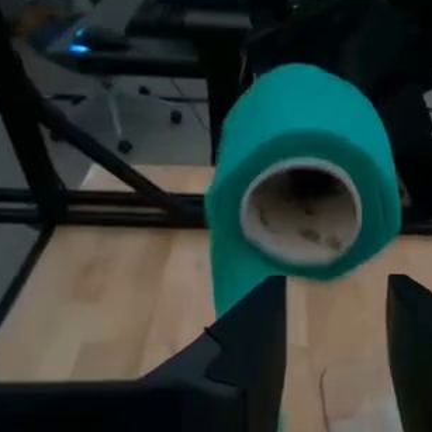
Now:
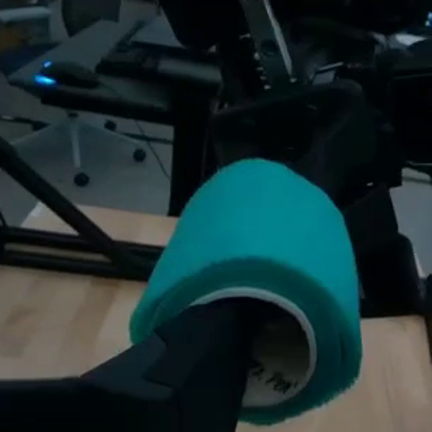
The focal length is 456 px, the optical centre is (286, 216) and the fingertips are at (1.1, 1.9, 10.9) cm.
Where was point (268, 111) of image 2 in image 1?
[299, 28]
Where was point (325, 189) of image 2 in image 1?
[356, 84]
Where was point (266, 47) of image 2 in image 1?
out of view
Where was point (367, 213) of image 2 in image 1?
[400, 112]
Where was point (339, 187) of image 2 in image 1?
[371, 89]
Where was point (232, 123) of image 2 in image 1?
[267, 44]
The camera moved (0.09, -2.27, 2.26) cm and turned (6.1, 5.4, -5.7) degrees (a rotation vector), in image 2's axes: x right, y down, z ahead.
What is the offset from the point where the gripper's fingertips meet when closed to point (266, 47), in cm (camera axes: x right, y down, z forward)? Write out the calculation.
In image 1: out of view, so can't triangulate
Estimated depth ~ 17.3 cm
Right of the camera = (x - centre x) * depth / focal length = (266 - 286) * 17.3 / 456 = -0.8 cm
Down from the camera = (y - centre y) * depth / focal length = (47 - 216) * 17.3 / 456 = -6.4 cm
From the fingertips = (right, down, depth) - fingertips = (-0.8, -6.4, 17.3) - (1.1, 1.9, 10.9) = (-1.9, -8.3, 6.4) cm
Between the fingers? no
